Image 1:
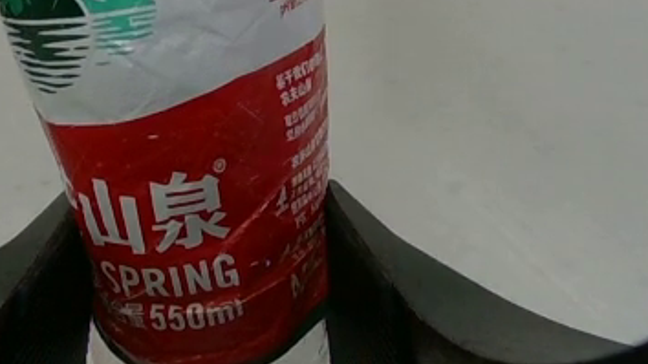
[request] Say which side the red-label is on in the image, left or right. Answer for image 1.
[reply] left
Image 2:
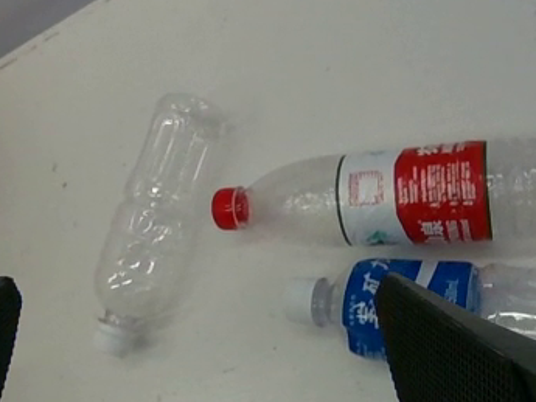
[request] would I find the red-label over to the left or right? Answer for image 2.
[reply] right
